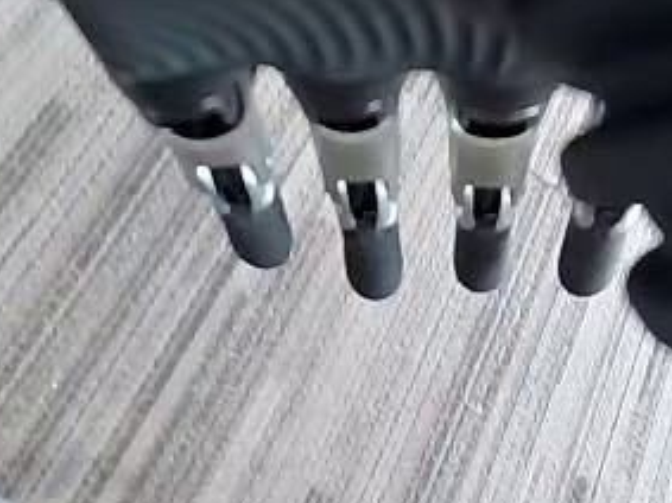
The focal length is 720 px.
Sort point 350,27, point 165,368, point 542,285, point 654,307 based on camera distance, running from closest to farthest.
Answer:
point 654,307 → point 350,27 → point 165,368 → point 542,285

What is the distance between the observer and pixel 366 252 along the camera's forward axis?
0.185 m

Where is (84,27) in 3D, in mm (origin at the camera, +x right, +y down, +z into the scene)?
(-28, -25, 94)

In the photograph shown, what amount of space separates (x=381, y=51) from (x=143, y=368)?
1.566ft

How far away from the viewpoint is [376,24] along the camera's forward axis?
82 millimetres

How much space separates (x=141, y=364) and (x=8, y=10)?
28.2cm

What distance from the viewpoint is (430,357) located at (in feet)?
1.941

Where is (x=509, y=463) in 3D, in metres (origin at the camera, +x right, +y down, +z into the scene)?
(0.146, 0.179, 0.572)

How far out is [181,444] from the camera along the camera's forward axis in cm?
51.3

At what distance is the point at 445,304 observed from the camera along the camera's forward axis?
24.29 inches

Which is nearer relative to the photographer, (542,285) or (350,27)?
(350,27)

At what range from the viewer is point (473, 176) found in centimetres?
14.8

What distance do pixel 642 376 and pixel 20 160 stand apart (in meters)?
0.549

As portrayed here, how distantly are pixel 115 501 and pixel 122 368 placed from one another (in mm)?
93

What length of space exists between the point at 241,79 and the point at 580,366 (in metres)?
0.585

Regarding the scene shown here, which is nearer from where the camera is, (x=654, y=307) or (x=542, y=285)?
(x=654, y=307)

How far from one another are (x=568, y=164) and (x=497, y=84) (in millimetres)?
40

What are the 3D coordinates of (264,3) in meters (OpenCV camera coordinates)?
(-0.007, -0.025, 0.081)

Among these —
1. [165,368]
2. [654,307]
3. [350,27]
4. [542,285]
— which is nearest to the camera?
[654,307]

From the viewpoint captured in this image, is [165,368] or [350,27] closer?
[350,27]

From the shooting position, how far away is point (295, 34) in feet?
0.280

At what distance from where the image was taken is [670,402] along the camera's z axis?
25.31 inches

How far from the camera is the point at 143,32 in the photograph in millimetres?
90
